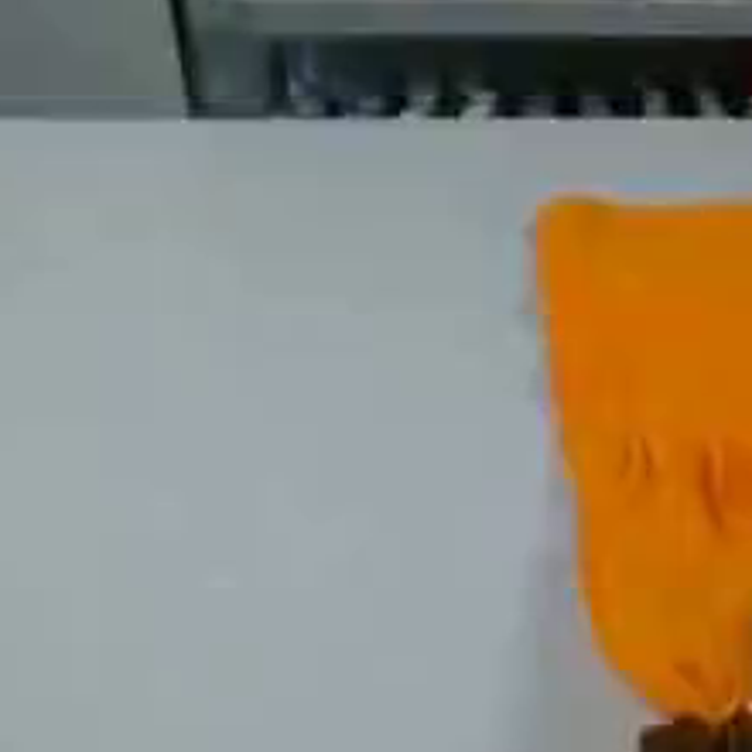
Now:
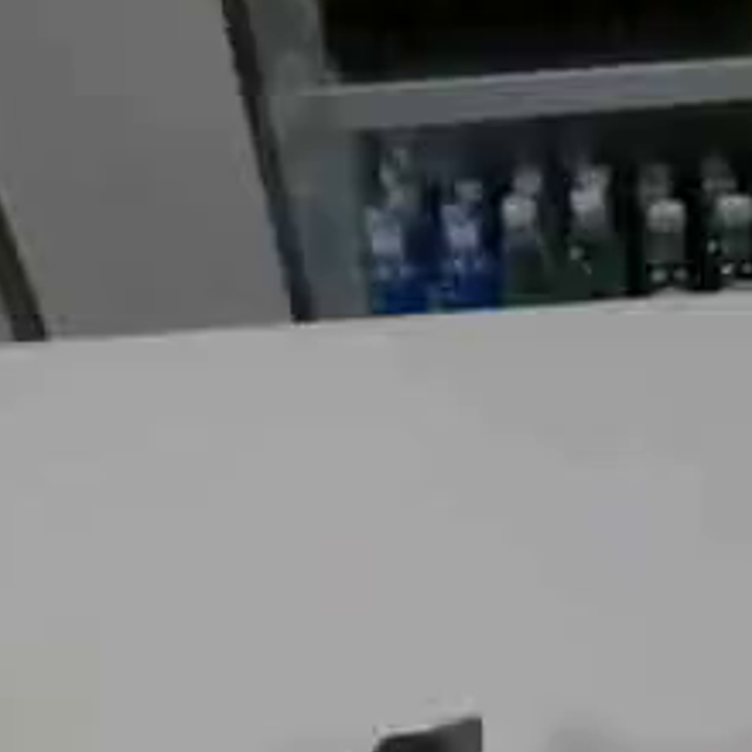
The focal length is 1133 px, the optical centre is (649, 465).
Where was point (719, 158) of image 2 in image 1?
[597, 95]
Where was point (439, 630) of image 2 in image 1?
[342, 273]
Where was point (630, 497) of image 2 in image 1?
[478, 219]
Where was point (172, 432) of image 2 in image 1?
[143, 177]
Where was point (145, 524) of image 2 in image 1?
[130, 220]
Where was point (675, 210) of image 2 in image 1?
hidden
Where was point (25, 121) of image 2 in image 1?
out of view
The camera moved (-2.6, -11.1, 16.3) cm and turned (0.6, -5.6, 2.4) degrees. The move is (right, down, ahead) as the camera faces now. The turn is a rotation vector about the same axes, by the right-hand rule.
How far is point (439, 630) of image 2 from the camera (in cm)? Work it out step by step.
In image 1: (342, 273)
Lens distortion: small
With the camera's turn undone = (342, 273) rotated by (-0.6, 5.6, -2.4) degrees = (451, 300)
Shift in y = 300 − 630 = -330 px
Pixels from centre = 300 − 465 = -165 px
Depth = (focal length × move down − pixels from centre × move ahead) ÷ shift = (1133 × (-11.1) − (-165) × 16.3) ÷ (-330) = (-12576.3 − (-2689.5)) ÷ (-330) = -9886.8 ÷ (-330) = 30.0 cm
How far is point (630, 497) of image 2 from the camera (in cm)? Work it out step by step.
In image 1: (478, 219)
Lens distortion: small
With the camera's turn undone = (478, 219) rotated by (-0.6, 5.6, -2.4) degrees = (580, 239)
Shift in y = 239 − 497 = -258 px
Pixels from centre = 239 − 465 = -226 px
Depth = (focal length × move down − pixels from centre × move ahead) ÷ shift = (1133 × (-11.1) − (-226) × 16.3) ÷ (-258) = (-12576.3 − (-3683.8)) ÷ (-258) = -8892.5 ÷ (-258) = 34.5 cm
